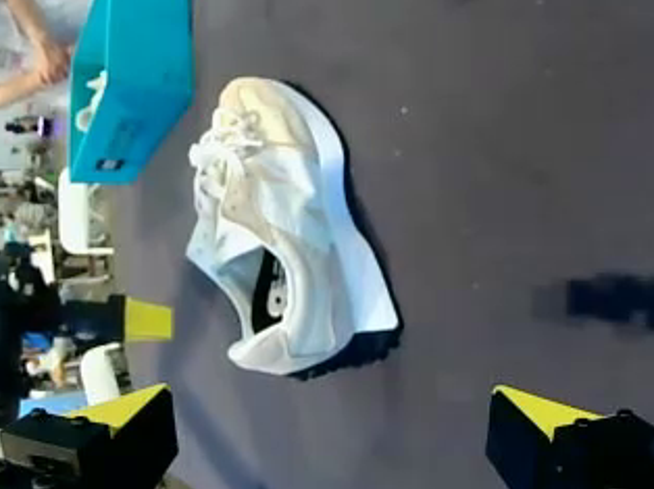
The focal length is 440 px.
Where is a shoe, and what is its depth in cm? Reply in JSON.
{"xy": [282, 246], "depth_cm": 30.6}
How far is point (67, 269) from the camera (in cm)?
384.7
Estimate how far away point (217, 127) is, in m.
0.36
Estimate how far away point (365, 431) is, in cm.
36.7
